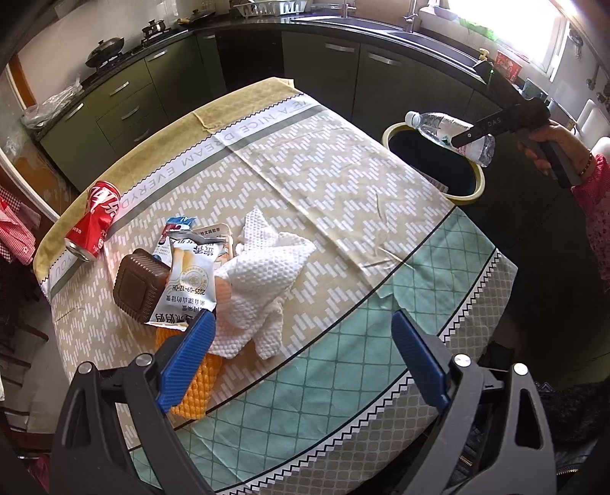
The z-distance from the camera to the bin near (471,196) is 32.6cm.
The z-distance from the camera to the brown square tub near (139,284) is 18.0cm.
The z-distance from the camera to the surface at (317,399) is 17.5cm.
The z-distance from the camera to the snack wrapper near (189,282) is 15.4cm.
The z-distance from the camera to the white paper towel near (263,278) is 16.9cm.
